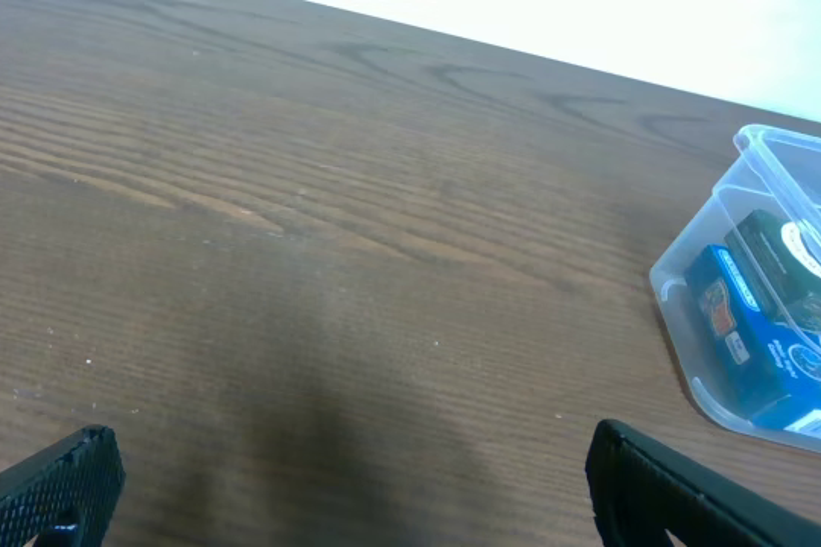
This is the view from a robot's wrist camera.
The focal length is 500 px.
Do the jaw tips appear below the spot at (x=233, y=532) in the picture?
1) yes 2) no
2
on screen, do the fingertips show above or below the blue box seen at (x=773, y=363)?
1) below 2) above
1
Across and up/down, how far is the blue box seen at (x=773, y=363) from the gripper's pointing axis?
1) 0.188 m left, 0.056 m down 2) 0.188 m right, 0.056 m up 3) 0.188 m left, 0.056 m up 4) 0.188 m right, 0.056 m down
4
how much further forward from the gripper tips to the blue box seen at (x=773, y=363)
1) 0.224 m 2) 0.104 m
2
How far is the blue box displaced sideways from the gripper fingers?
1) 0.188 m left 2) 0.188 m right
2
